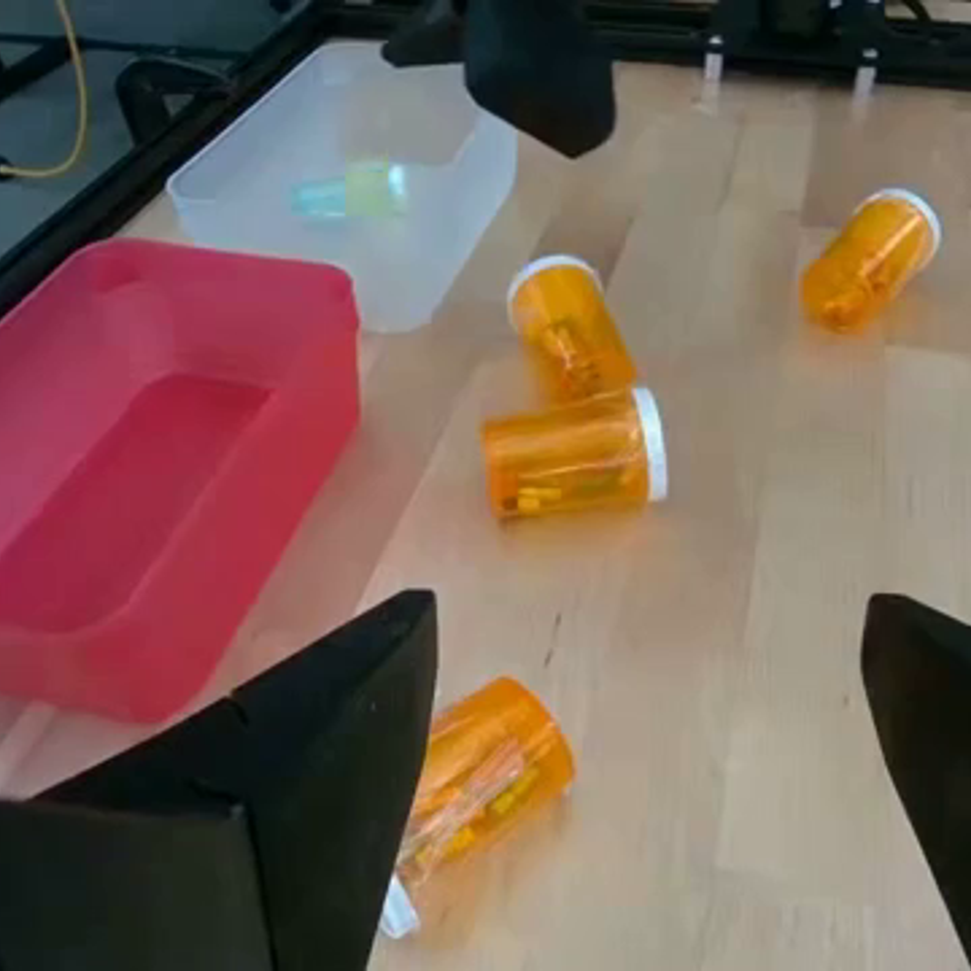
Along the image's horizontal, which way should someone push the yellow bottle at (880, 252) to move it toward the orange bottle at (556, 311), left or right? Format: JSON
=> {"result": "left"}
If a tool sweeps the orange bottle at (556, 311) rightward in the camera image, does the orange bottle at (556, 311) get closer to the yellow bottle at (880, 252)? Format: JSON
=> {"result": "yes"}
